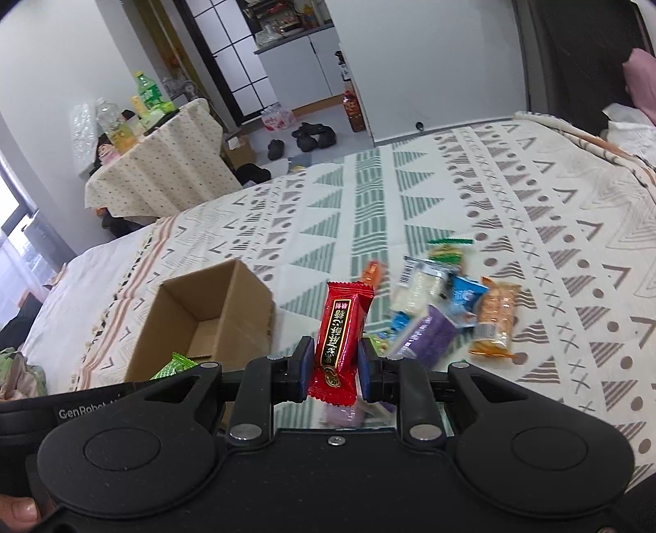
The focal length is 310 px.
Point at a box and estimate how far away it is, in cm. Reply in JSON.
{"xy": [204, 320], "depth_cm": 44.1}
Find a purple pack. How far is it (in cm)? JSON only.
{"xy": [426, 335], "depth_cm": 26.6}
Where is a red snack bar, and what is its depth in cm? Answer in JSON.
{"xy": [340, 332], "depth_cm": 13.4}
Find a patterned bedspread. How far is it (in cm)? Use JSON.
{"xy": [533, 229], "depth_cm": 35.3}
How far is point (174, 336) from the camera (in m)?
0.388
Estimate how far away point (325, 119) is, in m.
2.274
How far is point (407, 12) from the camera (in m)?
1.040
